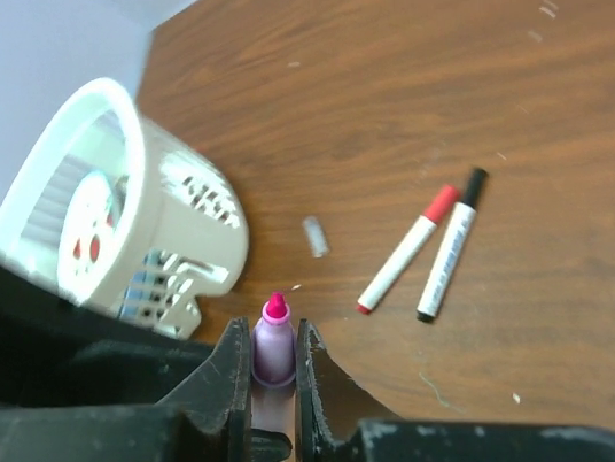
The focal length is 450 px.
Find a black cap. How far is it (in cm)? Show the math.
Location: (471, 198)
Edge pixels: (467, 205), (481, 169)
Size in pixels = √((481 − 467)² + (205 − 169)²) = 39 px
Real size ≈ 2.9 cm
Distance = focal length × real size ÷ size in pixels = 450 × 2.9 ÷ 39 = 33.5 cm
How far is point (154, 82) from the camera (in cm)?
77.0
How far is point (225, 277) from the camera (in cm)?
46.3
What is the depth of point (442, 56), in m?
0.395
